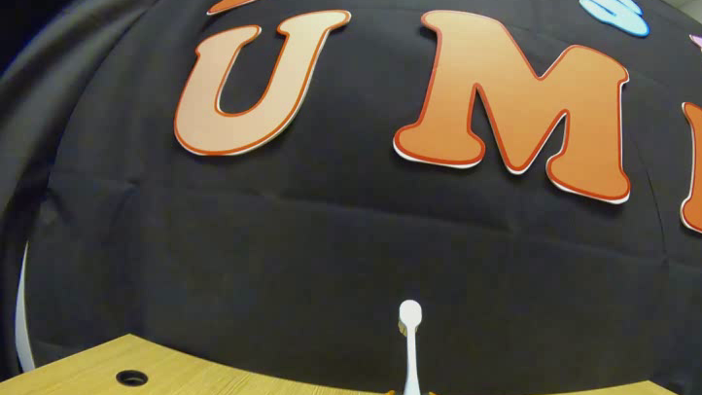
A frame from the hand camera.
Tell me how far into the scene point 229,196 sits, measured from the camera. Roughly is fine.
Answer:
47 centimeters
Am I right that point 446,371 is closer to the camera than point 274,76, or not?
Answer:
yes
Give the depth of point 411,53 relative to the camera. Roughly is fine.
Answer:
44 centimeters
